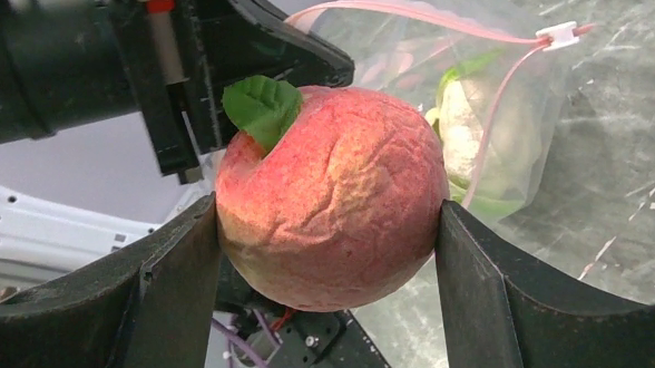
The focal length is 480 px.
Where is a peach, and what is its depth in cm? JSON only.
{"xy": [330, 201], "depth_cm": 12.0}
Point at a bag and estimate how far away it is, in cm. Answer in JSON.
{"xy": [478, 81], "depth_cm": 38.7}
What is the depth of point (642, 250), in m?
0.365
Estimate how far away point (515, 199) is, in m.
0.399
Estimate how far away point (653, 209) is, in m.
0.371
